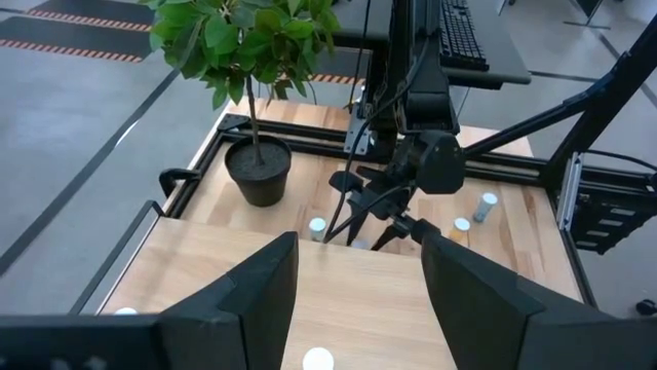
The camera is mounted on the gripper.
Q: Which one's nearer, the point at (522,41) or the point at (126,286)?
A: the point at (126,286)
Q: Could you estimate how far the point at (270,68) is from the camera (cm)?
A: approx. 38.1 cm
Q: depth of the point at (568,267)
(in cm)
A: approx. 59.3 cm
